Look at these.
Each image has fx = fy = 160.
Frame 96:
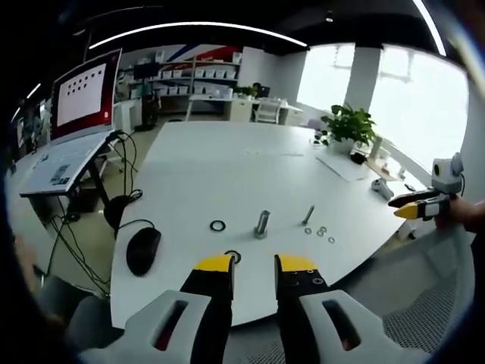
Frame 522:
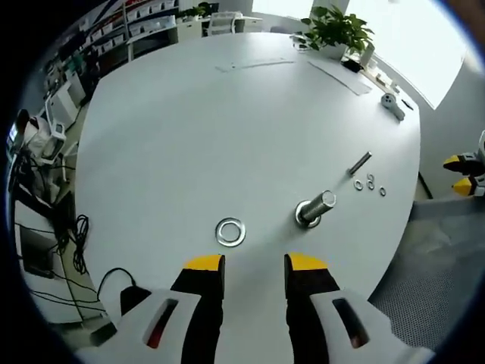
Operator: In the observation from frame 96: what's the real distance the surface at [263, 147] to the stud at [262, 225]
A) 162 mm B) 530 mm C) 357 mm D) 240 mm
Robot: B) 530 mm
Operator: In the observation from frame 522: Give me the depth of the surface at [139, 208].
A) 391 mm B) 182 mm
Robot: B) 182 mm
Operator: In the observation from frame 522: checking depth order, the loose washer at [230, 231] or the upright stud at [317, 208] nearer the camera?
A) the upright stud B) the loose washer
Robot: A) the upright stud
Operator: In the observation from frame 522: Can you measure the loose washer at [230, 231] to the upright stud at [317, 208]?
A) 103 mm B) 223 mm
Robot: A) 103 mm
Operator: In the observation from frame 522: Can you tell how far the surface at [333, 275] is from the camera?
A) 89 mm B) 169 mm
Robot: B) 169 mm
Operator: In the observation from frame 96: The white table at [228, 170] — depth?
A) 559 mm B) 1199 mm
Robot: A) 559 mm
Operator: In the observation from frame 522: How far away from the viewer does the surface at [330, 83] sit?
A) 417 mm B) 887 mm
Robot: A) 417 mm
